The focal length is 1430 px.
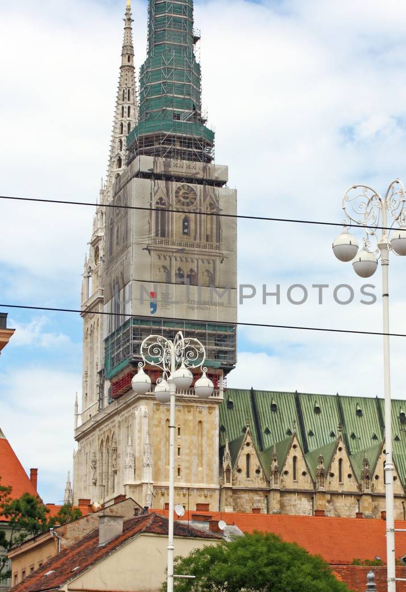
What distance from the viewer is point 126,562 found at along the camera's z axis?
53.4 meters

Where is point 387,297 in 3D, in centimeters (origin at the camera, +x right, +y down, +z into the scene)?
(329, 3, 2540)

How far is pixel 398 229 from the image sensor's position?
24.9m

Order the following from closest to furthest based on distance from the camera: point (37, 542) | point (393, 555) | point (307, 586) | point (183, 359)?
point (393, 555)
point (183, 359)
point (307, 586)
point (37, 542)

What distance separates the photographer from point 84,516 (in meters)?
70.4

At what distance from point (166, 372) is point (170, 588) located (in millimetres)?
5616

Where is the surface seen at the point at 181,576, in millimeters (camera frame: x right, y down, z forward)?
(-580, 7467, 37962)

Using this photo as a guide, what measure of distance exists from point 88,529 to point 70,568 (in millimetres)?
12277

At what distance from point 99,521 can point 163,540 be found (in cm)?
510

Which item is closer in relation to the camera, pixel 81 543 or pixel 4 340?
pixel 4 340

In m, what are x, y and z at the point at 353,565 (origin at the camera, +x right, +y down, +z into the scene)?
(7.79, 13.89, 73.48)

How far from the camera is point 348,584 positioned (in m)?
64.0

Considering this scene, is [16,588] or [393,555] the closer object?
[393,555]

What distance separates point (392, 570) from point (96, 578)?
98.6 ft

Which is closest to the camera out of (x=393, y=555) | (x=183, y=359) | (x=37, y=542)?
(x=393, y=555)

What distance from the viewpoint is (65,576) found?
178ft

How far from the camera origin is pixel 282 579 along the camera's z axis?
52.4 meters

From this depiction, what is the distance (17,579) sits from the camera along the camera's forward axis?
2977 inches

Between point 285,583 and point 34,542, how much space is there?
22776 mm

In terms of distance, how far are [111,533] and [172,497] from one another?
21.4 metres

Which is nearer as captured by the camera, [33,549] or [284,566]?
[284,566]

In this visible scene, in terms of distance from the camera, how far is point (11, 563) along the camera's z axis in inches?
3036

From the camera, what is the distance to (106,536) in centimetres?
5798
